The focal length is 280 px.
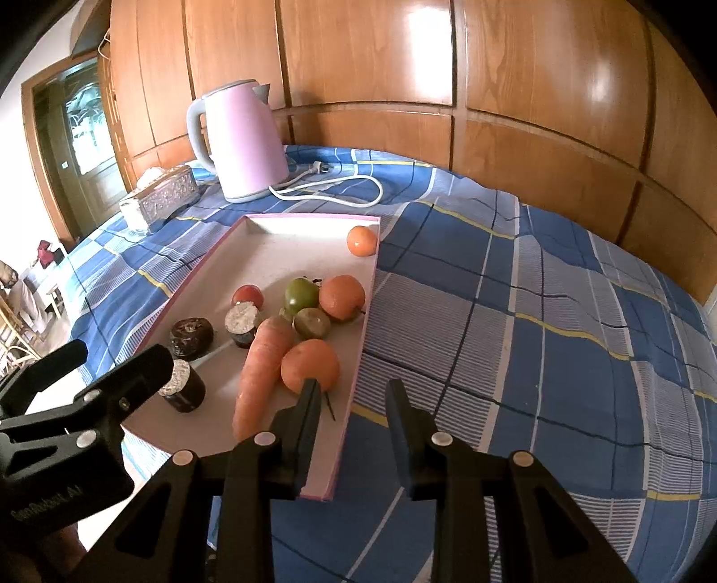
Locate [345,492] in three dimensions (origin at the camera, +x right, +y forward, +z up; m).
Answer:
(-0.004, 0.142, -0.109)

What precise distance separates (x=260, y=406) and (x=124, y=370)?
10.4cm

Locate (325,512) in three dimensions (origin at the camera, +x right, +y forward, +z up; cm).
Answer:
(-1.7, 13.3, -12.0)

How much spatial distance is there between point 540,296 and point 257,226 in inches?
14.35

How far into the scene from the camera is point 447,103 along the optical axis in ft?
1.210

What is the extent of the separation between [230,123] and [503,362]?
53.3cm

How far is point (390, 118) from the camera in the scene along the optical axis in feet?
1.435

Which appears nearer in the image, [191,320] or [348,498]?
[348,498]

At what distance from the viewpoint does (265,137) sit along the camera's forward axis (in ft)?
1.350

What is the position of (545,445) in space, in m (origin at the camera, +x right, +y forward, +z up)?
(0.139, 0.145, -0.096)

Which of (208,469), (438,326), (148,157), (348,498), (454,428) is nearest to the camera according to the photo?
(208,469)

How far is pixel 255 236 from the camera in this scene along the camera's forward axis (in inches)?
13.72

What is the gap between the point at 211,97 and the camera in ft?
1.084

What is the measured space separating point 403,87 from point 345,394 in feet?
1.725

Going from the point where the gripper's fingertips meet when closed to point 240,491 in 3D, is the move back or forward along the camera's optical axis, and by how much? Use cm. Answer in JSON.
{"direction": "back", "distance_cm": 7.6}

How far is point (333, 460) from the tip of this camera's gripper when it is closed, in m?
0.061

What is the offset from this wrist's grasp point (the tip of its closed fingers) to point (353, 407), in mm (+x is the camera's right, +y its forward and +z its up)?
(-1, 53, -29)

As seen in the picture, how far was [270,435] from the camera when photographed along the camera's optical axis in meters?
0.077

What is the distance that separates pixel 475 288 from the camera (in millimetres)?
271

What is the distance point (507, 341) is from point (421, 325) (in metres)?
0.083

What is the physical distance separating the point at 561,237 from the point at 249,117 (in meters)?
0.566

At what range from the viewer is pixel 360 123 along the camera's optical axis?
470 millimetres

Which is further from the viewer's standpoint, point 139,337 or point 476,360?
point 139,337

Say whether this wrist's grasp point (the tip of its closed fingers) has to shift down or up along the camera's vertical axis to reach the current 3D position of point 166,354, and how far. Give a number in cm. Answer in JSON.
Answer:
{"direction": "up", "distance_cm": 1.8}

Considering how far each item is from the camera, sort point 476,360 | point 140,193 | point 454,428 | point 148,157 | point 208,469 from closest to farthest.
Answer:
1. point 208,469
2. point 454,428
3. point 476,360
4. point 140,193
5. point 148,157

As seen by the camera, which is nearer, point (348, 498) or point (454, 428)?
point (348, 498)

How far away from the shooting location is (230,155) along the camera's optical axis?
0.408 metres
